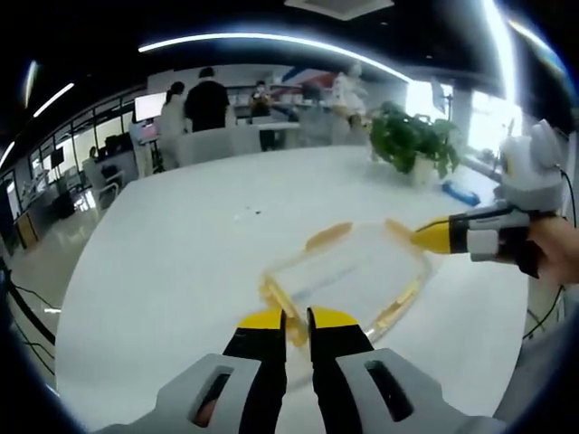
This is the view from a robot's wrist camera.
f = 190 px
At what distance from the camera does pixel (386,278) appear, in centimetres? 25.2 centimetres
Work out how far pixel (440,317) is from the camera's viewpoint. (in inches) 7.2 inches
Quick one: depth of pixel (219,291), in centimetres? 23.9 centimetres
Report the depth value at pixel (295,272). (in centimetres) 27.2 centimetres
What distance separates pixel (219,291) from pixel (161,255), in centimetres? 15.7 centimetres
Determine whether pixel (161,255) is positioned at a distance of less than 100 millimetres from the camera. No
